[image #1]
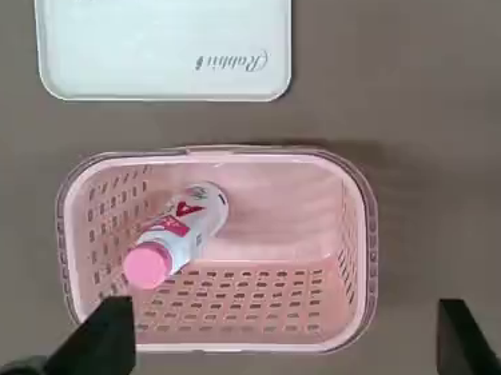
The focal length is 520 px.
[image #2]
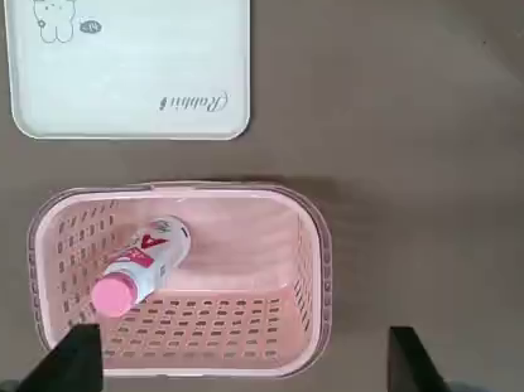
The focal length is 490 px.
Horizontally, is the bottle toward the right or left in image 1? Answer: left
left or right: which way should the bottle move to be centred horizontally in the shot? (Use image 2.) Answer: right
